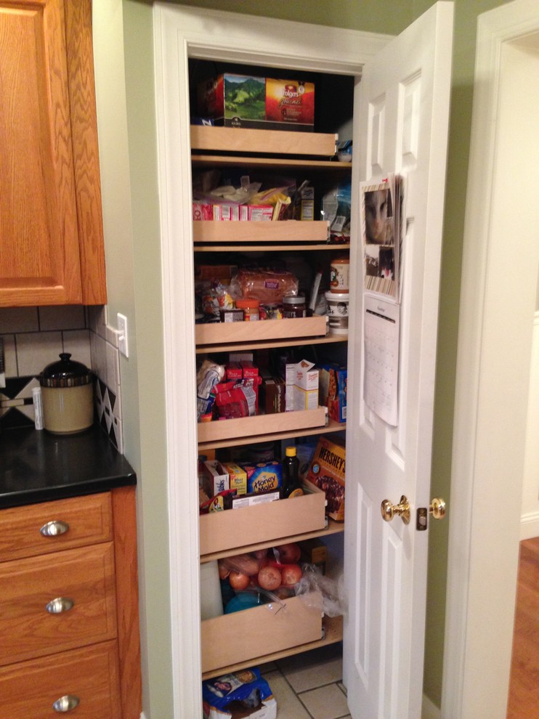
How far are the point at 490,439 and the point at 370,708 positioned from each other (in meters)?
0.80

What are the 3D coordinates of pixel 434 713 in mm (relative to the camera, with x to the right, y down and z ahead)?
(475, 1022, 1729)

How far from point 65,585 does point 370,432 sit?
90 centimetres

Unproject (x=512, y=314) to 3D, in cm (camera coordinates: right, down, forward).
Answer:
(60, -11, 149)

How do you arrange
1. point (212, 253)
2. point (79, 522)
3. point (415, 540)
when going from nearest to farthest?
point (415, 540)
point (79, 522)
point (212, 253)

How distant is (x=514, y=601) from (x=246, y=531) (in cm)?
76

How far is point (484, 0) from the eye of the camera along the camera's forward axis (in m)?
1.38

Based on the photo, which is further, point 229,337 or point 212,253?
point 212,253

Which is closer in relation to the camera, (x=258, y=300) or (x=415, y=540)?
(x=415, y=540)

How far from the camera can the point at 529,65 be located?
1.38 m

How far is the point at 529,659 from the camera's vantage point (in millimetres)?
2123

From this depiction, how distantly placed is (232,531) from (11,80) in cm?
138

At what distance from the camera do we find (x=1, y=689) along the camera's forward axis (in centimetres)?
154

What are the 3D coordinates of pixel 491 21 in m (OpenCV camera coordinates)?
(0.50, -0.77, 1.36)

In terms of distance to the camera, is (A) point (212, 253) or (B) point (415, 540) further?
(A) point (212, 253)

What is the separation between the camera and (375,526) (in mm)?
1580

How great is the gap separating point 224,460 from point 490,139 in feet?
4.12

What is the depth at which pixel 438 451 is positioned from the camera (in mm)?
1626

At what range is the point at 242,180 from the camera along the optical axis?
1.79m

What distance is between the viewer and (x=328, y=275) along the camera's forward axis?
2.01 m

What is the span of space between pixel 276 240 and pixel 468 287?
547 mm

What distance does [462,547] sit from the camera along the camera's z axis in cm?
158

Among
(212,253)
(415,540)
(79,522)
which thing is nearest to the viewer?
(415,540)
